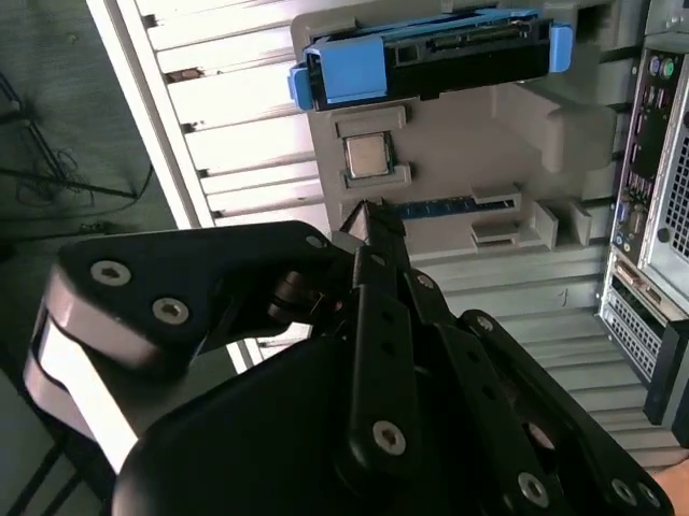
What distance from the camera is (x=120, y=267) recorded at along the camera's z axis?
7.7 cm

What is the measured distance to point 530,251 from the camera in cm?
39.9

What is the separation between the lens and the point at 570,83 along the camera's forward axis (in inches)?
12.54

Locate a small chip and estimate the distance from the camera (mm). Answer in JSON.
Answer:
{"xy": [367, 156], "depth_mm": 342}

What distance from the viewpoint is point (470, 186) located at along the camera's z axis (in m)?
0.36

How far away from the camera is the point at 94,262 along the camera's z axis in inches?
2.94

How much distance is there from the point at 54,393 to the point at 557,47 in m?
0.20

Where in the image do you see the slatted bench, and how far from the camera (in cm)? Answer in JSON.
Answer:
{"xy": [236, 118], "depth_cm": 34.9}

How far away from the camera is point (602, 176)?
358 millimetres

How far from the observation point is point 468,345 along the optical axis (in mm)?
98

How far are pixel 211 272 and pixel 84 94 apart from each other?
1.34 meters

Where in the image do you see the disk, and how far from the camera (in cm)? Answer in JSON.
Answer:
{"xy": [430, 54], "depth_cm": 17.7}

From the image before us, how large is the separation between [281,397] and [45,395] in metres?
0.05

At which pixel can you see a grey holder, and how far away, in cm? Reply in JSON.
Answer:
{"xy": [475, 141], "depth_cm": 34.1}

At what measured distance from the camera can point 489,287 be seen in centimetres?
42.2

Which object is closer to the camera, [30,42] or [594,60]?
[594,60]

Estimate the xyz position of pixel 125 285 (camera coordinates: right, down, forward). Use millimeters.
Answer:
(-38, 5, 74)

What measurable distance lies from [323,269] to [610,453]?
0.08 m

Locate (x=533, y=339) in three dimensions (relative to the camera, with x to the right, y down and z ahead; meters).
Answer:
(0.203, 0.089, 0.452)

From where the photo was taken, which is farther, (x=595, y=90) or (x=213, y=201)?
(x=213, y=201)

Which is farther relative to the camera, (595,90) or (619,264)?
(619,264)
